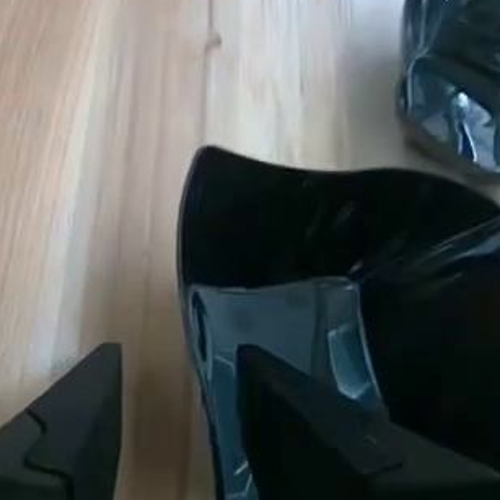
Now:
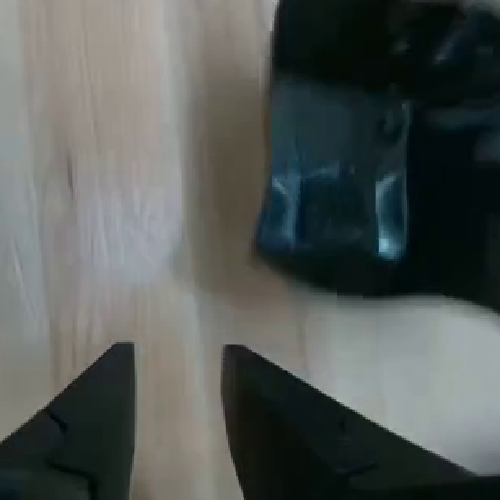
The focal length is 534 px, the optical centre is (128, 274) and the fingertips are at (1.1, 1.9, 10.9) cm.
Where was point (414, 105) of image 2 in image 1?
[362, 286]
